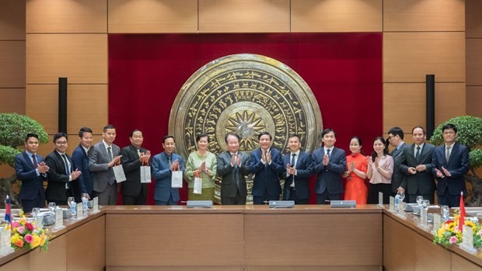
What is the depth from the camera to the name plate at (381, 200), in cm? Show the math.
Edges: (381, 191), (380, 206)
Physical size across the view ≈ 12.0 cm
Size in the image = √((381 - 380)² + (206 - 191)²) = 15 px
Focal length ≈ 630 px
Depth = focal length × physical size / size in the image = 630 × 12.0 / 15 = 504.0 cm
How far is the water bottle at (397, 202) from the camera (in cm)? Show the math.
Edges: (398, 193), (397, 211)
Physical size across the view ≈ 13.6 cm
Size in the image = √((398 - 397)² + (211 - 193)²) = 18 px
Depth = focal length × physical size / size in the image = 630 × 13.6 / 18 = 476.0 cm
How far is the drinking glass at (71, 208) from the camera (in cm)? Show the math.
Edges: (69, 196), (74, 217)
Physical size across the view ≈ 14.9 cm
Size in the image = √((74 - 69)² + (217 - 196)²) = 22 px
Depth = focal length × physical size / size in the image = 630 × 14.9 / 22 = 426.7 cm
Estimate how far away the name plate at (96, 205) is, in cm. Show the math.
Edges: (95, 197), (95, 211)
Physical size across the view ≈ 11.2 cm
Size in the image = 211 - 197 = 14 px
Depth = focal length × physical size / size in the image = 630 × 11.2 / 14 = 504.0 cm
